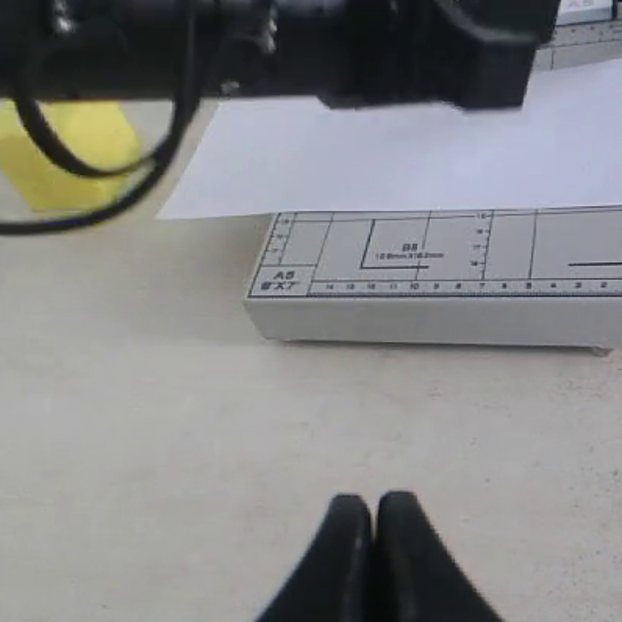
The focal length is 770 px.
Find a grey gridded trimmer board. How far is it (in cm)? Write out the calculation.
Position in the image: (439, 277)
Edges: (447, 213), (447, 343)
Size in pixels = 343 - 213 = 130 px
Physical size ≈ 6.2 cm
Distance = focal length * physical size / size in pixels = 770 * 6.2 / 130 = 36.7 cm
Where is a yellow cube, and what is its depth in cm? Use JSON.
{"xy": [96, 132], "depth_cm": 48.4}
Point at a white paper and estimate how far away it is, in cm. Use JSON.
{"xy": [572, 149], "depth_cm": 37.3}
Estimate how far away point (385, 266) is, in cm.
35.5
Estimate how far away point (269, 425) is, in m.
0.363
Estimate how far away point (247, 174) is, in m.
0.425
